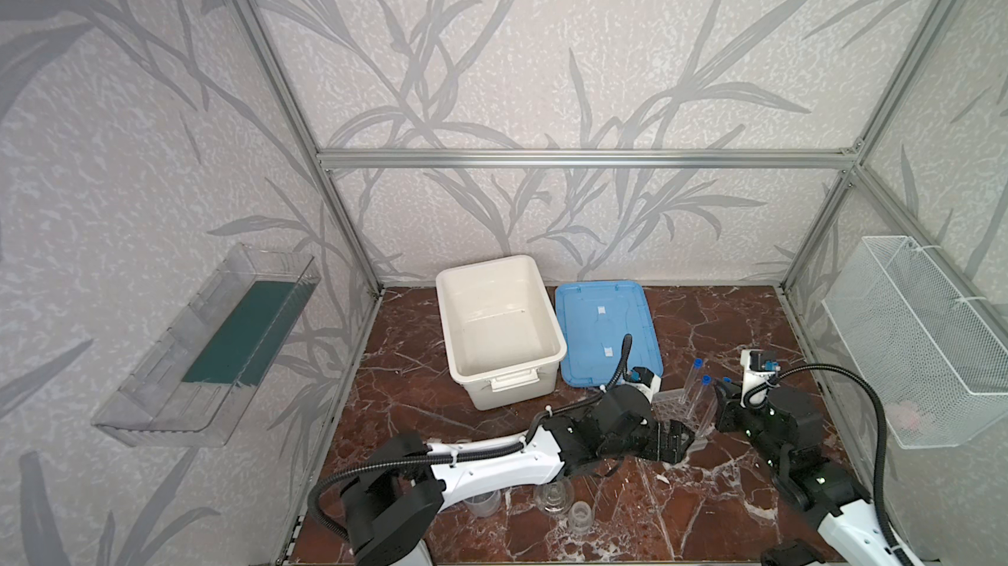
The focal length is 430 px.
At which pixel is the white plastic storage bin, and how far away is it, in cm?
(503, 338), 111.4 cm
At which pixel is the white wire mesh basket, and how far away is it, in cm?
(935, 367), 64.5 cm
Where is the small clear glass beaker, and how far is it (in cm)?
(580, 523), 82.4 cm
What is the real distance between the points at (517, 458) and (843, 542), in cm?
40.2
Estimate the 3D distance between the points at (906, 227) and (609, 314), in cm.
64.6
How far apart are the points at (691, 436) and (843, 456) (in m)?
0.427
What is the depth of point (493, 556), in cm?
79.5
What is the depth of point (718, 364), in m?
1.068
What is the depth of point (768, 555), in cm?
68.2
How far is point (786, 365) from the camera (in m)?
1.070
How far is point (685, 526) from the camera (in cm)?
82.9
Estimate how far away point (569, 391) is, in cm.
101.6
